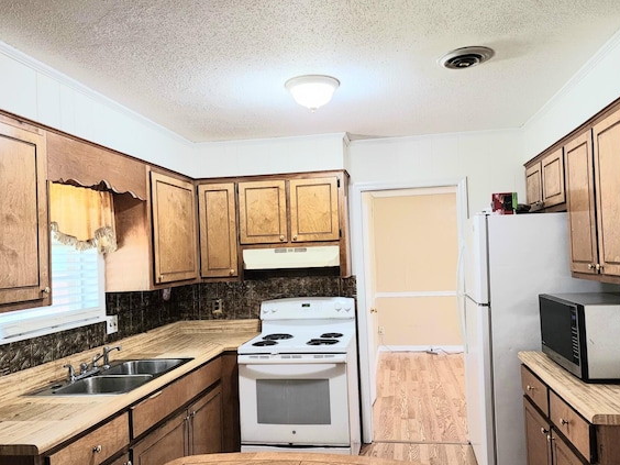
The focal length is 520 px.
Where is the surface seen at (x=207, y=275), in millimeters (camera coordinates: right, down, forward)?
(-771, 322, 3877)

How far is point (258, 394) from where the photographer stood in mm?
3351

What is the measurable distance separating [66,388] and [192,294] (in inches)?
67.2

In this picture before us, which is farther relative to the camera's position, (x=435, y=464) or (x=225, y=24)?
(x=435, y=464)

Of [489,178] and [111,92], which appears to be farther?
[489,178]

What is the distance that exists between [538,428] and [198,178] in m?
2.80

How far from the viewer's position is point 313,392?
10.8 feet

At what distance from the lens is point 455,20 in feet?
6.45

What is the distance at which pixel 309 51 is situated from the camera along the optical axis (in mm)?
2227

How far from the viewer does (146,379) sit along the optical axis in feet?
8.70

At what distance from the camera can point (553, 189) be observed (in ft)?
10.1

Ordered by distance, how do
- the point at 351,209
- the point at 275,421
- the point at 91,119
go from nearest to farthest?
the point at 91,119 < the point at 275,421 < the point at 351,209

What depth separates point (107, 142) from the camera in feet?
9.22

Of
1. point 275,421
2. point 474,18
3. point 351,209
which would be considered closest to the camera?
point 474,18

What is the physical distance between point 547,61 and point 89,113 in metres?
2.27

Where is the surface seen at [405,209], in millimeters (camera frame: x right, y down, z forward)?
(1299, -315, 7028)

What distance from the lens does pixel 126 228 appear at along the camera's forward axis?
128 inches

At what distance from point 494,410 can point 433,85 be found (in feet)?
6.17

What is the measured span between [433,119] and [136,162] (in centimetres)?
192

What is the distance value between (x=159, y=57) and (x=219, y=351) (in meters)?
1.93

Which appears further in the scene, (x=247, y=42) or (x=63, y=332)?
(x=63, y=332)

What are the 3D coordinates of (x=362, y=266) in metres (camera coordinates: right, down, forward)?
(0.41, 0.27, 4.01)

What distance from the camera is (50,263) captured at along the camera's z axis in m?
2.24
